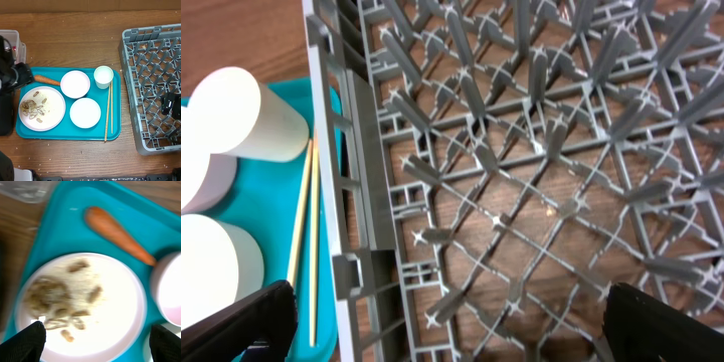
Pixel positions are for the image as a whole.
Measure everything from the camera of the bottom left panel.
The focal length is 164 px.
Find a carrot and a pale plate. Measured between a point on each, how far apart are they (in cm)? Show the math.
Carrot: at (120, 236), depth ~ 21.4 cm
Pale plate: at (102, 316), depth ~ 25.6 cm
Difference across the image ~ 11.9 cm
Depth difference = 25.6 - 21.4 = 4.2 cm
Total distance = sqrt(difference across the image**2 + depth difference**2) = sqrt(11.9**2 + 4.2**2) = 12.6 cm
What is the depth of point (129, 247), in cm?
22.4
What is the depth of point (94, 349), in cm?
27.2
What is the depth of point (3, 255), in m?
0.214
